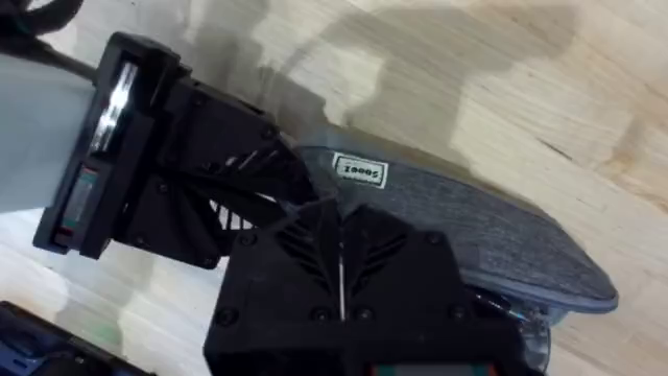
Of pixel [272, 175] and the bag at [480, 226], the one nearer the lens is pixel [272, 175].
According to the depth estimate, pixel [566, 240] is 23.8 cm from the camera.
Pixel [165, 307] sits 35.6 cm from the camera.
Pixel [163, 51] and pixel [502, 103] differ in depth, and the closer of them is pixel [163, 51].
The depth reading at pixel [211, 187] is 19.5 cm.
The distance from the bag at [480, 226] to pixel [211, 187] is 15.8 cm.
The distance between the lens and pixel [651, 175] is 27.7 cm.
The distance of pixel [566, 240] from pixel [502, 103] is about 10.2 cm.
